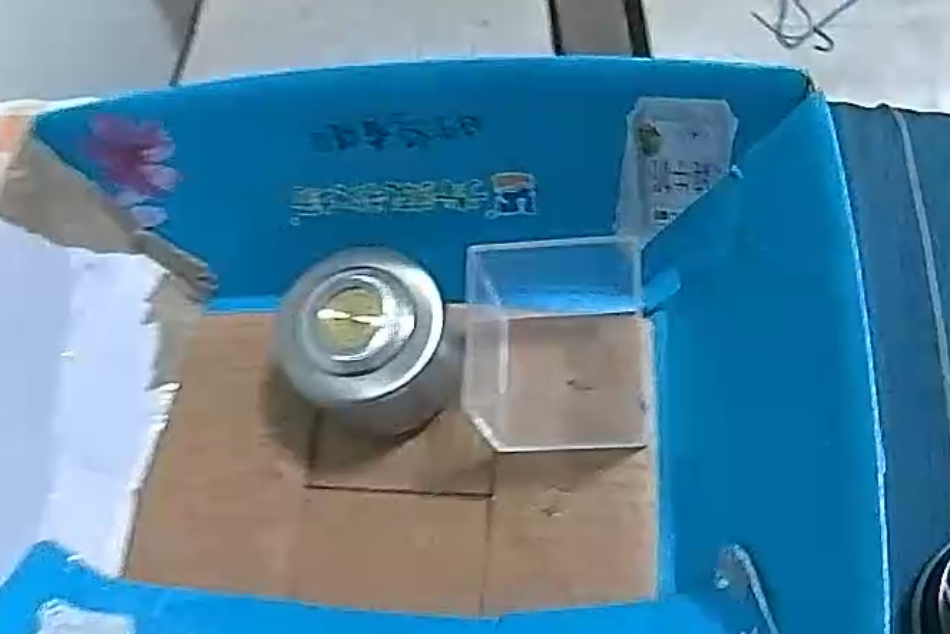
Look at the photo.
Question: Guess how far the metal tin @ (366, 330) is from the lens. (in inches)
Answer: Roughly 13 in

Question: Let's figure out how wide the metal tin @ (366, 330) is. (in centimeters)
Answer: Roughly 7 cm

